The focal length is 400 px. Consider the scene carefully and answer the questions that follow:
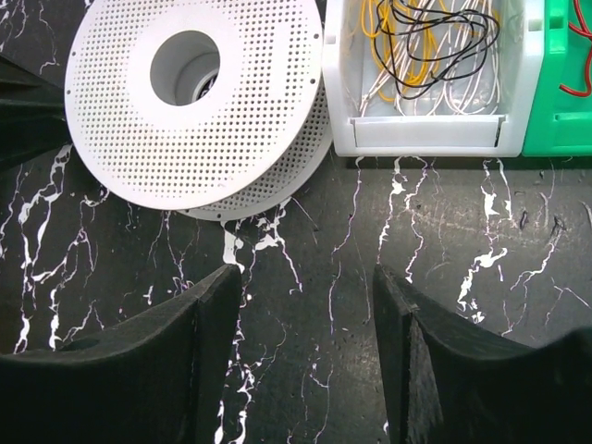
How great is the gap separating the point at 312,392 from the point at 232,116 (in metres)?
0.205

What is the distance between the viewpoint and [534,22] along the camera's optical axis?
20.1 cm

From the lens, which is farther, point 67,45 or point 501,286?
point 67,45

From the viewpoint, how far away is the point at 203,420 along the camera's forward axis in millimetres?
103

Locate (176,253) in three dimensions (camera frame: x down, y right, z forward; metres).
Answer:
(0.027, -0.100, 0.344)

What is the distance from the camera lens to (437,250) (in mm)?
280

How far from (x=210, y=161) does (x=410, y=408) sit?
0.703ft

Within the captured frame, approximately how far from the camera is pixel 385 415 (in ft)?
0.912

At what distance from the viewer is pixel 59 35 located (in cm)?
41.0

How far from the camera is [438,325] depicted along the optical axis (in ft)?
0.277

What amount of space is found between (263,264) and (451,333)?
0.247 meters

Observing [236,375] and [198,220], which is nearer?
[236,375]

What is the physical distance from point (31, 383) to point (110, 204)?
35.1 cm

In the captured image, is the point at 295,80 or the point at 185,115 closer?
the point at 295,80

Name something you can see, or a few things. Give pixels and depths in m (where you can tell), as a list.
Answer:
- spool (195, 97)
- white bin (433, 134): 0.250 m

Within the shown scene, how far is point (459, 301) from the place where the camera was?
271mm

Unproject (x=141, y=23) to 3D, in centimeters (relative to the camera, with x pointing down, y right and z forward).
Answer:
(-14.3, -11.1, 29.6)

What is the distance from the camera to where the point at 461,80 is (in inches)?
10.64
